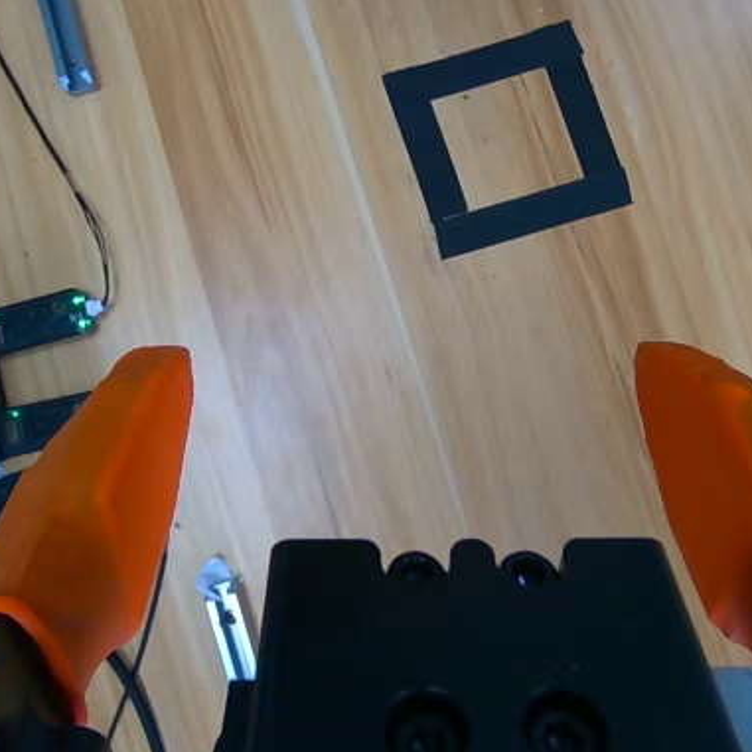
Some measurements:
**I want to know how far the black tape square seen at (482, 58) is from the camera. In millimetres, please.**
402mm

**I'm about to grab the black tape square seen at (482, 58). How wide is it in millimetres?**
101mm

